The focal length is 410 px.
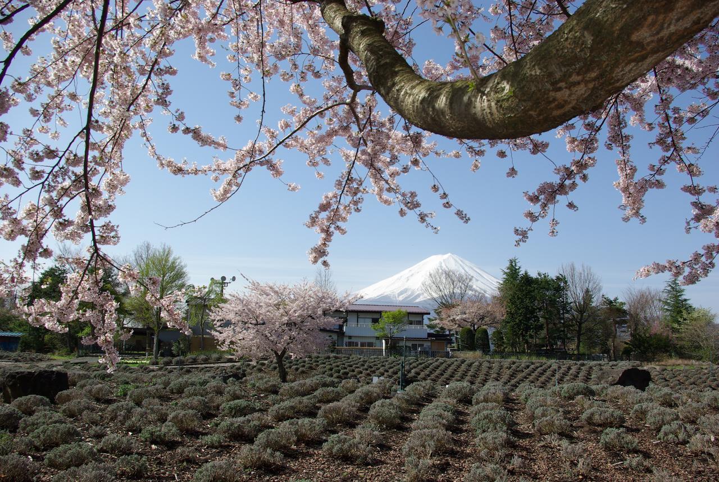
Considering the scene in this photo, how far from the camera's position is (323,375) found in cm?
1386

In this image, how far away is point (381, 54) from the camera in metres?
1.82

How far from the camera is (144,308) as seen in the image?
103ft

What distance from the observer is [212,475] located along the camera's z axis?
4.64m

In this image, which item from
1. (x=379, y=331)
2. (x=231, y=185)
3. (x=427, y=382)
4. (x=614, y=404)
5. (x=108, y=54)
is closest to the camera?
(x=108, y=54)

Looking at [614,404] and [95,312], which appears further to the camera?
[614,404]

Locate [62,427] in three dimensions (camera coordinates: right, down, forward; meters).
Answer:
(-4.38, 2.75, 6.11)

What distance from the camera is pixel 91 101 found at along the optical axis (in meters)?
2.46

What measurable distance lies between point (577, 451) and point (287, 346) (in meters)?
11.0

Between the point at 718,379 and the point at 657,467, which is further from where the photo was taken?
the point at 718,379

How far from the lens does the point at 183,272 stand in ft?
112

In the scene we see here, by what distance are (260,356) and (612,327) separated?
3614 centimetres

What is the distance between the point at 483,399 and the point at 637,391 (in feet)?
12.6

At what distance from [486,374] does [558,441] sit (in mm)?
13343

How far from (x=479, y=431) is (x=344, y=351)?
84.8 feet

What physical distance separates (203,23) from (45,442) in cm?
605

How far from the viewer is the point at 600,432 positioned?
22.6 feet

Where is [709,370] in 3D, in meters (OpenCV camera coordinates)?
(16.70, 6.17, 19.78)

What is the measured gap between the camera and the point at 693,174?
201 inches

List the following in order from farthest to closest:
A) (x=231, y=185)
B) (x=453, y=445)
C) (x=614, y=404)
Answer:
(x=614, y=404) > (x=453, y=445) > (x=231, y=185)

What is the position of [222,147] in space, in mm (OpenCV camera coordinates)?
(-1844, -1257, 5582)

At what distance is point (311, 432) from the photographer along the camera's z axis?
6.44 meters
